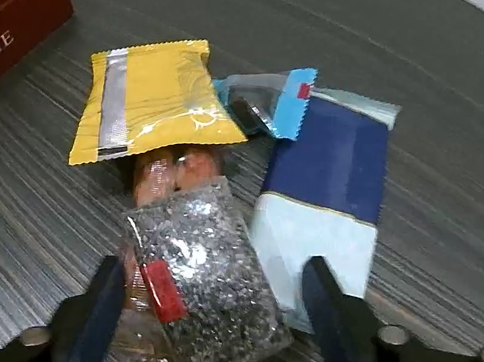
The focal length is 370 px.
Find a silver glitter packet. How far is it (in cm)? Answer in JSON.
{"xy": [213, 301], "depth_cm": 10.8}
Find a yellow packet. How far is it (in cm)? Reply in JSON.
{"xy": [153, 95], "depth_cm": 17.5}
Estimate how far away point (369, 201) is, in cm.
15.5
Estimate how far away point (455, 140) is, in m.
0.190
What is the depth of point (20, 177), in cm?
18.2
